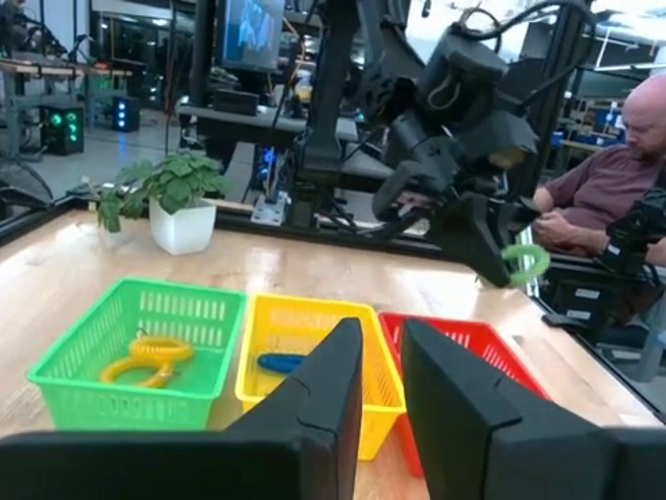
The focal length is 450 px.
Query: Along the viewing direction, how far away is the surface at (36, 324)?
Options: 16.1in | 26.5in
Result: 16.1in
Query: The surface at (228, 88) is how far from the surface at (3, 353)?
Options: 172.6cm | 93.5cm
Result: 93.5cm
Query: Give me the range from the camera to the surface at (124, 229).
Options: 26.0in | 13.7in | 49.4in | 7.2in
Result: 26.0in
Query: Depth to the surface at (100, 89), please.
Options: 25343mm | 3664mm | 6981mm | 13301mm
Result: 3664mm
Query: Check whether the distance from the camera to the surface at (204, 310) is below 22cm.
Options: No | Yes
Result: No
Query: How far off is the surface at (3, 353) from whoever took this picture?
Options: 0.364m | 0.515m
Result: 0.364m
